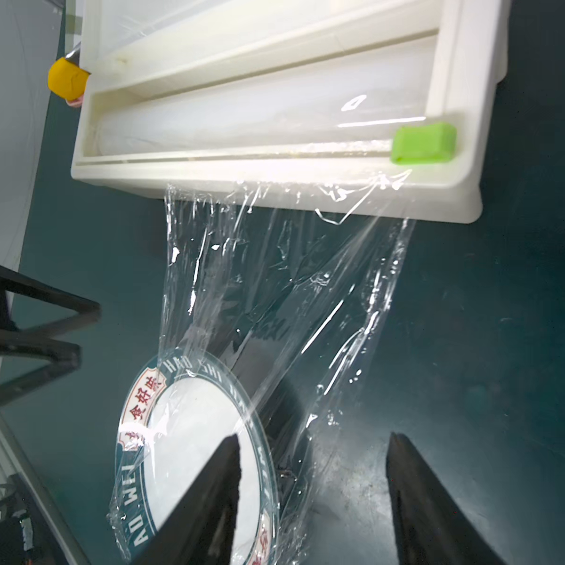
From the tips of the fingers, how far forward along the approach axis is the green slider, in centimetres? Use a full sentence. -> In the gripper's forward direction, the gap from the tips to the green slider measures 6 cm.
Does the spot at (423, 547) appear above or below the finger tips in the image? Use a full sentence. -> The spot at (423, 547) appears below the finger tips in the image.
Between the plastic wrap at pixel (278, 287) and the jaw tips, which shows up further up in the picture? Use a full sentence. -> In the picture, the plastic wrap at pixel (278, 287) appears further up.
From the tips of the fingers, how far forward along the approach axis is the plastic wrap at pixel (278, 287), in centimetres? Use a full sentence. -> In the gripper's forward direction, the gap from the tips to the plastic wrap at pixel (278, 287) measures 16 cm.
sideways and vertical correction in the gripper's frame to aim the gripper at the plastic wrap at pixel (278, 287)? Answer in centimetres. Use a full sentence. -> In gripper coordinates, pointing the fingers straight at the plastic wrap at pixel (278, 287) calls for a shift of 2 cm to the left and 3 cm down.
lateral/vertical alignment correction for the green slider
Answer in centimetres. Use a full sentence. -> To line the gripper up with the green slider, it should move 4 cm to the right and 8 cm up.
